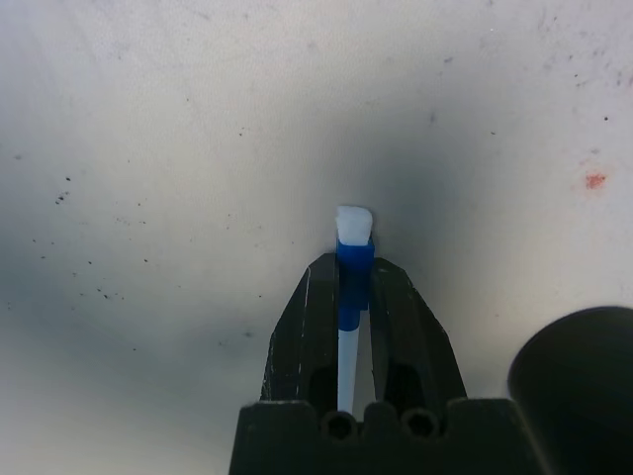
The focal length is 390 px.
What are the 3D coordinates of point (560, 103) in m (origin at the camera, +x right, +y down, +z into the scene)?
(0.070, -0.038, 0.109)

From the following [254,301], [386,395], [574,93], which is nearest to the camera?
[386,395]

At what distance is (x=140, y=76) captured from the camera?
10.7 cm

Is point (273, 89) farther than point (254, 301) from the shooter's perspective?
No

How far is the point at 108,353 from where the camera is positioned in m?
0.151

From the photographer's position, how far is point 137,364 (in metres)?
0.153

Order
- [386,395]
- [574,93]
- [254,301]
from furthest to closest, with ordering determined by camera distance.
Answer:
[254,301] > [574,93] > [386,395]

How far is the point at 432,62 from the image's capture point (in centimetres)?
10.5

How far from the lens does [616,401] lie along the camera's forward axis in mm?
105

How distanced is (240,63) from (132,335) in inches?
4.20

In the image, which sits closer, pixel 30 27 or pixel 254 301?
pixel 30 27

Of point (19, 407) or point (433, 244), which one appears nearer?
point (433, 244)

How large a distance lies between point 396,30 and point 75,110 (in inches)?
3.67

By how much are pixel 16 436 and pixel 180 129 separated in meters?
0.165

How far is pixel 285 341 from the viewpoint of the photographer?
89 mm

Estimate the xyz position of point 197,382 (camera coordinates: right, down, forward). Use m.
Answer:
(-0.047, 0.059, 0.157)

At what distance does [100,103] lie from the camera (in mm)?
110

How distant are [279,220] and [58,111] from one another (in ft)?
0.236

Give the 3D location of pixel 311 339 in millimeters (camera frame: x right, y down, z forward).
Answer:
(0, 23, 88)

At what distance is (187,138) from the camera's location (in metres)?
0.115

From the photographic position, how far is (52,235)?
12.9 cm

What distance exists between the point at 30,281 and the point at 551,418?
181 millimetres
